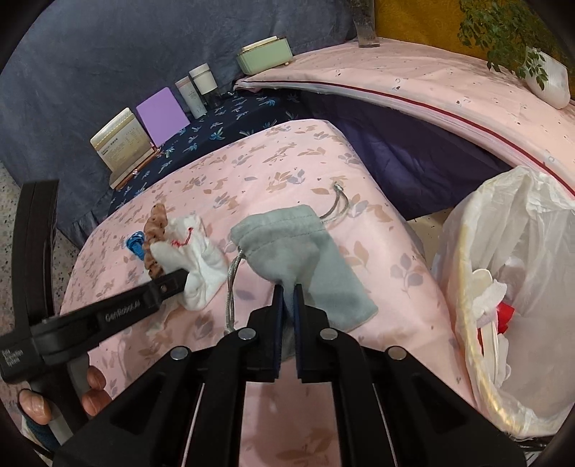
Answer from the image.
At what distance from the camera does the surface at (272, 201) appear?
0.227 meters
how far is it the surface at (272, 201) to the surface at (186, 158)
0.423 meters
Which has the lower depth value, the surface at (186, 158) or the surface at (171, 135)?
The surface at (186, 158)
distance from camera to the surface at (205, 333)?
0.157 meters
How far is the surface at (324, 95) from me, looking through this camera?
0.566 meters
